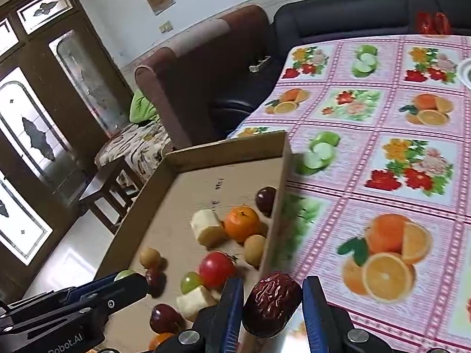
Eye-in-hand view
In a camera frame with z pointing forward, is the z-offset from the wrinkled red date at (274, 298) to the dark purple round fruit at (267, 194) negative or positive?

positive

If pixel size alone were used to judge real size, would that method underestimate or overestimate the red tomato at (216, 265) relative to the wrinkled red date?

underestimate

